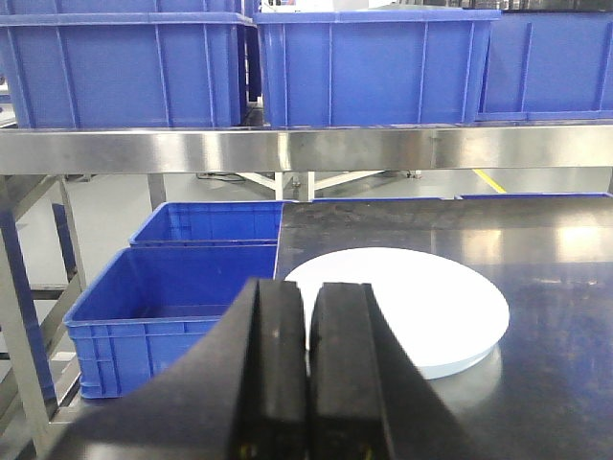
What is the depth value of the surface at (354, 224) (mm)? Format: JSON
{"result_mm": 591}
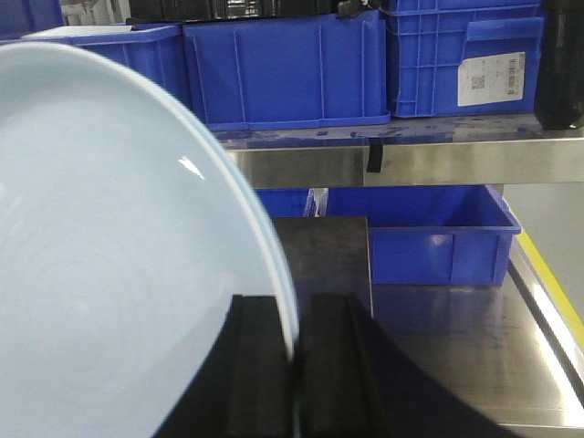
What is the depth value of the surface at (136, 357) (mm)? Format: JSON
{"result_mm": 168}
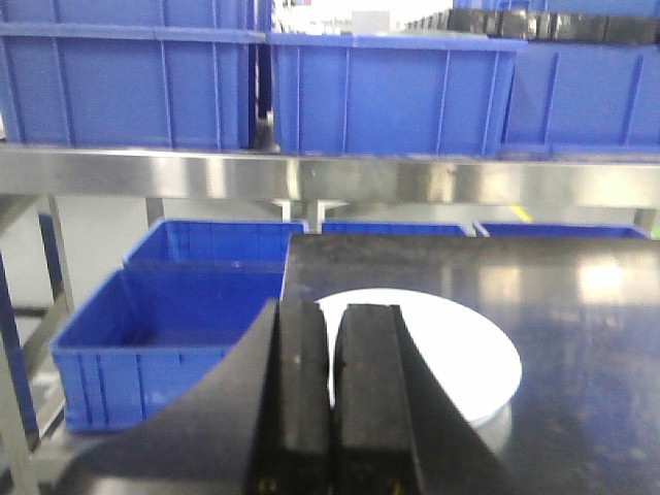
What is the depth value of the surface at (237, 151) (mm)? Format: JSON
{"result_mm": 705}
